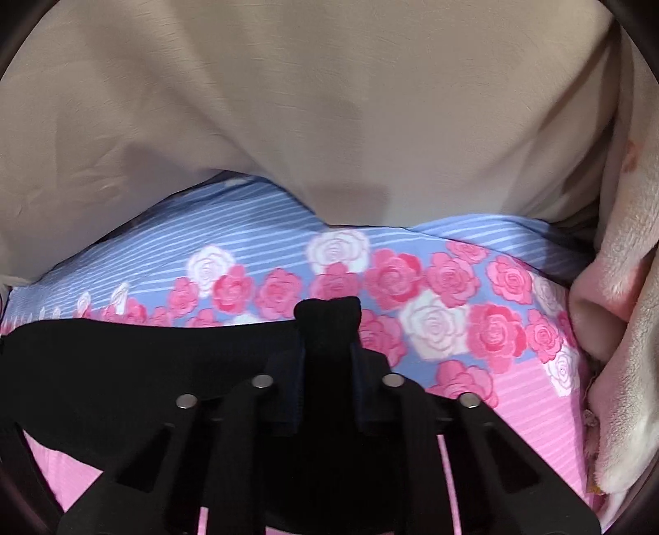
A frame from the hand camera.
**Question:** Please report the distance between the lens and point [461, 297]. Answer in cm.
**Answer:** 11.3 cm

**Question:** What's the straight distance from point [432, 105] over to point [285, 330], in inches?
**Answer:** 4.8 in

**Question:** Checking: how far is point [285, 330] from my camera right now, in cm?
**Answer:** 12.3 cm

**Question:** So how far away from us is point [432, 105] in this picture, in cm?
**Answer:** 8.2 cm

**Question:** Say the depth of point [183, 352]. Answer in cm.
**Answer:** 12.4 cm

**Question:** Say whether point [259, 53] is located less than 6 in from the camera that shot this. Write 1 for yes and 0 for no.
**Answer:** 1

